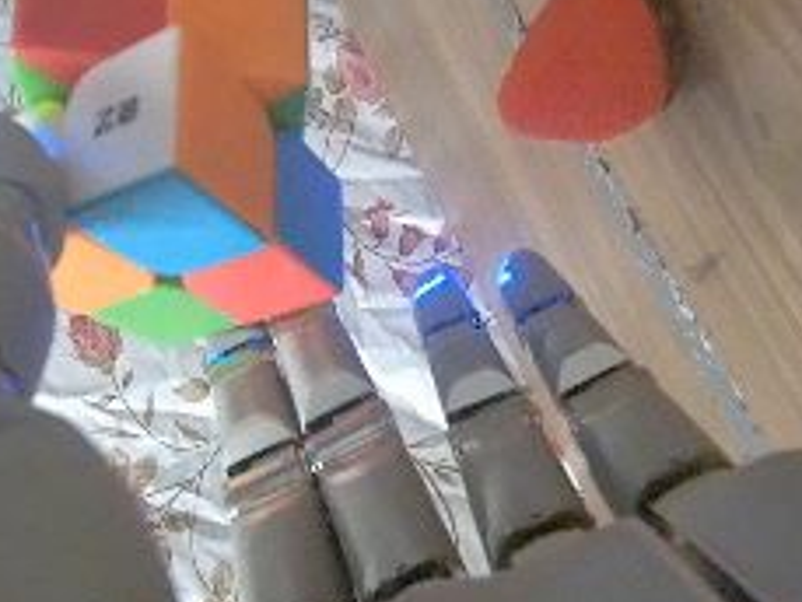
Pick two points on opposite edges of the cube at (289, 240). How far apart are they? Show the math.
Real span ≈ 3.0 cm
Opposite edges: (240, 319), (332, 174)
Span in the image = √((332 − 240)² + (319 − 174)²) = 172 px
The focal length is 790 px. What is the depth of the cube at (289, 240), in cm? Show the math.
Depth = focal length × real span ÷ span in the image = 790 × 3.0 ÷ 172 = 13.8 cm
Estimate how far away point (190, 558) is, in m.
0.519
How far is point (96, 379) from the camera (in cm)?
55.7
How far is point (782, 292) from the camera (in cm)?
21.3
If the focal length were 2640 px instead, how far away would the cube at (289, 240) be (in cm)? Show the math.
Depth = focal length × real span ÷ span in the image = 2640 × 3.0 ÷ 172 = 46.0 cm
